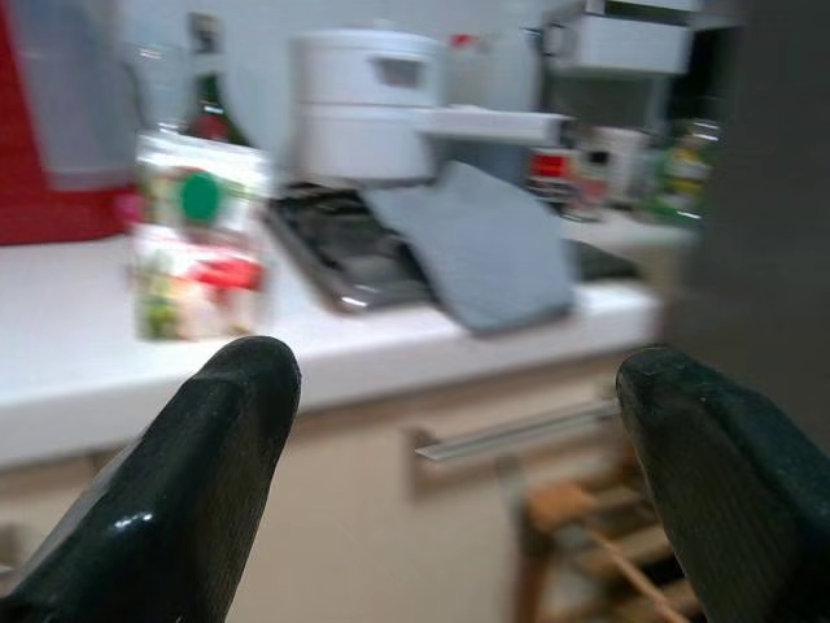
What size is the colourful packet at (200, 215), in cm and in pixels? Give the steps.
Actual span ≈ 12.2 cm
Opposite edges: (199, 341), (201, 140)
Apparent span = √((201 − 199)² + (341 − 140)²) = 201 px
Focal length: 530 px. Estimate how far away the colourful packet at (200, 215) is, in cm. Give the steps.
Depth = focal length × actual span ÷ apparent span = 530 × 12.2 ÷ 201 = 32.2 cm
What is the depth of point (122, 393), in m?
0.291
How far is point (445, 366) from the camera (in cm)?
36.9
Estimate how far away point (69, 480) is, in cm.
29.8
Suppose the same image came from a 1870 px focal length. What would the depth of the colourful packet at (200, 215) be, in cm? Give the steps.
Depth = focal length × actual span ÷ apparent span = 1870 × 12.2 ÷ 201 = 113.5 cm
